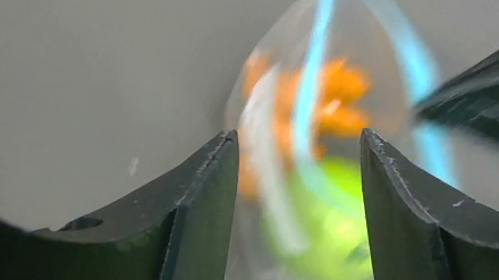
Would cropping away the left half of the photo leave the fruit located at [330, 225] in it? Yes
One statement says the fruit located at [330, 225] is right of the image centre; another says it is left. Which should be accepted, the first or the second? The first
